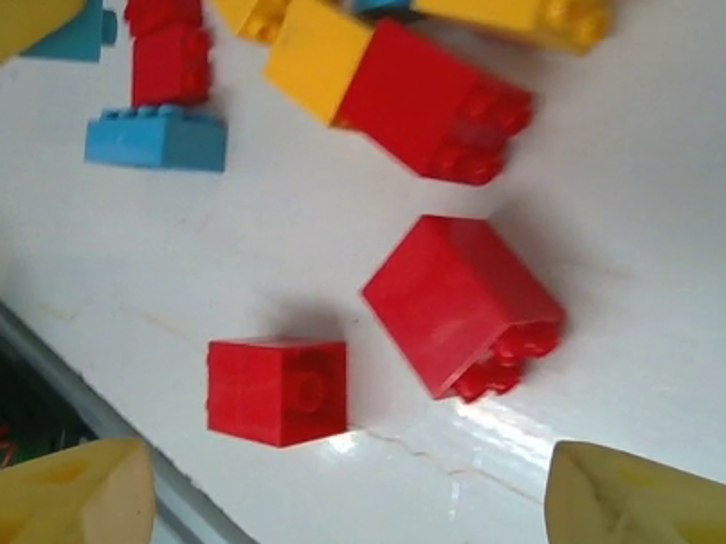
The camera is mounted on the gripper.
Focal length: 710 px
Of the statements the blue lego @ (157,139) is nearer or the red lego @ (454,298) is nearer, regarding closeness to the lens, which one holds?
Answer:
the red lego is nearer
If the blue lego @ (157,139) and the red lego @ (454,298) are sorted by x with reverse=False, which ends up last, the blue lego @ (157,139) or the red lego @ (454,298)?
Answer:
the red lego
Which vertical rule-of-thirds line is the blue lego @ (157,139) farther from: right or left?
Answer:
right
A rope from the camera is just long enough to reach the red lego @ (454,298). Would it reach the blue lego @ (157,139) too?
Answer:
no
